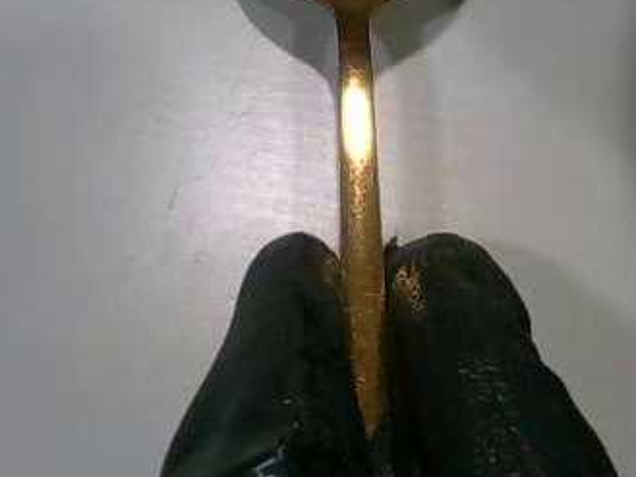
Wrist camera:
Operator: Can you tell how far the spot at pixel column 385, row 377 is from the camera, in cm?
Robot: 8.8 centimetres
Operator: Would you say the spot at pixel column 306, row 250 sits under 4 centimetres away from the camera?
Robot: no
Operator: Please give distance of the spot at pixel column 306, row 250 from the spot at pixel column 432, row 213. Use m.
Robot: 0.035 metres
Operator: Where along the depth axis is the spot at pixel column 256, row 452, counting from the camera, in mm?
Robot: 63 millimetres
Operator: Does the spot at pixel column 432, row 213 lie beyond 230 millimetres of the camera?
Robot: no
